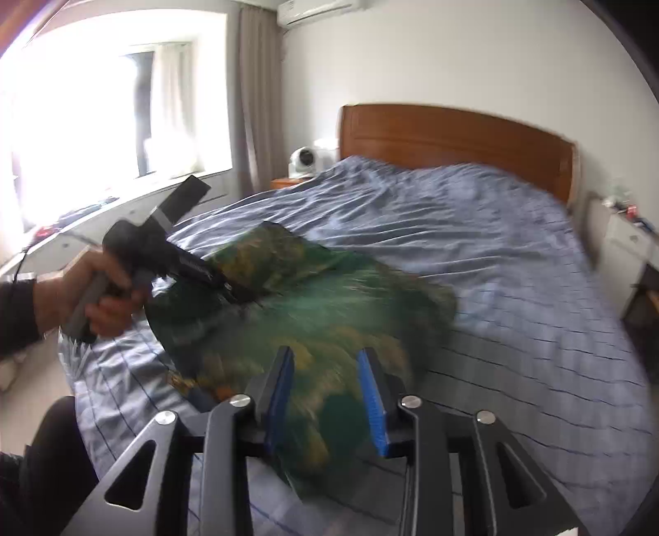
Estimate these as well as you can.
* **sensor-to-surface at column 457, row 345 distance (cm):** 31.9
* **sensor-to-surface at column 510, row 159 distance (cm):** 113.7
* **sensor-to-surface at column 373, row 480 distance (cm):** 16.7
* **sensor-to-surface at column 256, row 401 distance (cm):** 7.7
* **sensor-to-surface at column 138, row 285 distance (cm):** 16.6
